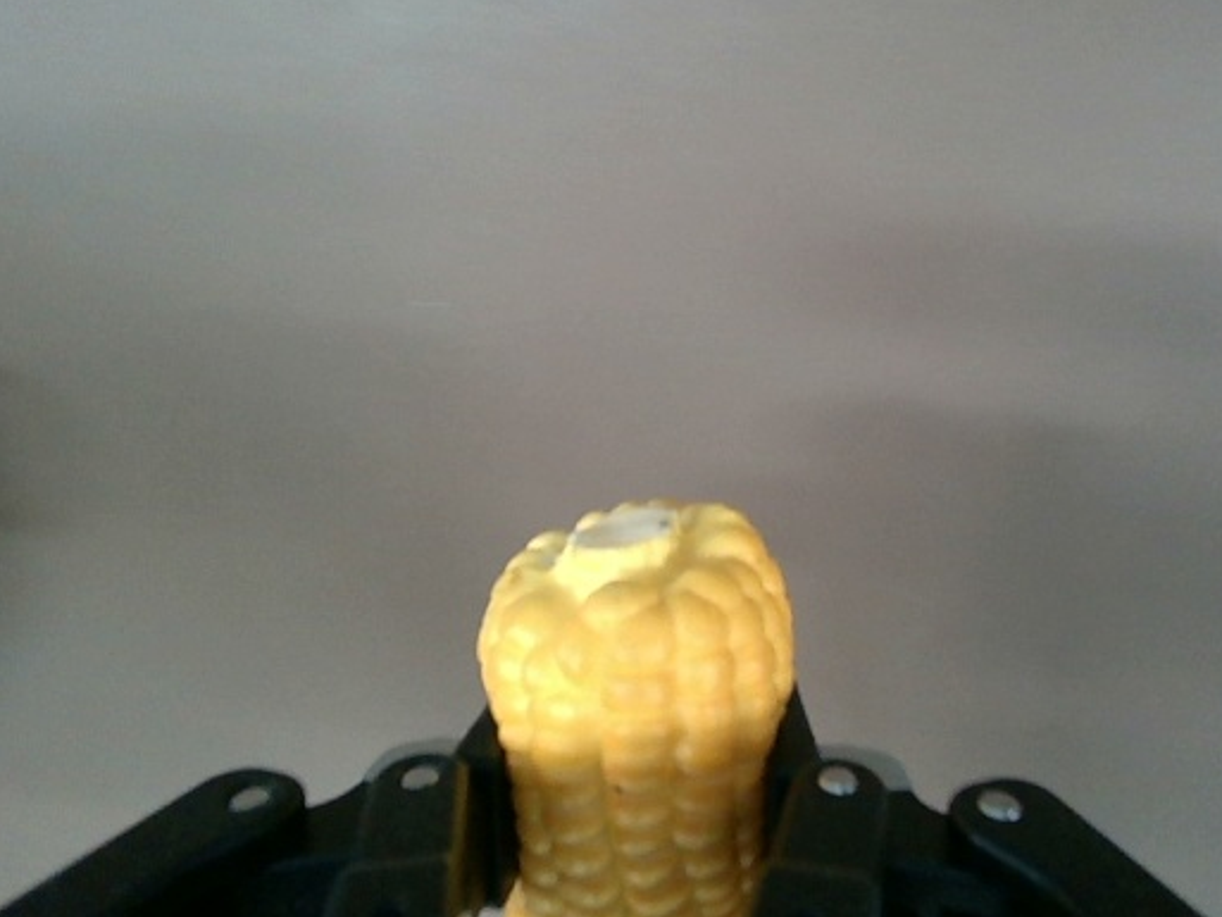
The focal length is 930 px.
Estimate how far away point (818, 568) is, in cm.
32.7
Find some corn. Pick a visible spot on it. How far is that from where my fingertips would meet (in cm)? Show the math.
Where the fingertips would meet: pixel (659, 706), depth ≈ 16.4 cm
Corn: pixel (637, 629), depth ≈ 12.2 cm
Forward = object depth − fingertip depth = 12.2 − 16.4 = -4.2 cm
Right of the fingertips ≈ 0.0 cm
Down from the fingertips ≈ -2.5 cm
Distance = √(forward² + right² + down²) = √((-4.2)² + 0.0² + (-2.5)²) = 4.9 cm
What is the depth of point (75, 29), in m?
0.299
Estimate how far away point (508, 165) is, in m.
0.297
